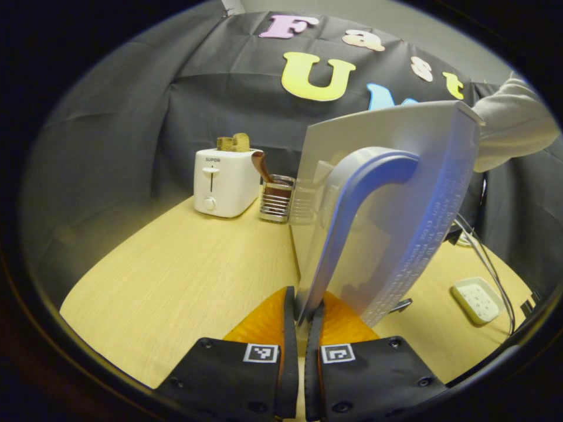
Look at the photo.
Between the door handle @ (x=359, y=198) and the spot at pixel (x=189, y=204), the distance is 21.0 in.
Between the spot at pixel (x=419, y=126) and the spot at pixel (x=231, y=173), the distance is 15.3 in.
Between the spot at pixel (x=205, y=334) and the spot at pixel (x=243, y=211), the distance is 14.5 in.
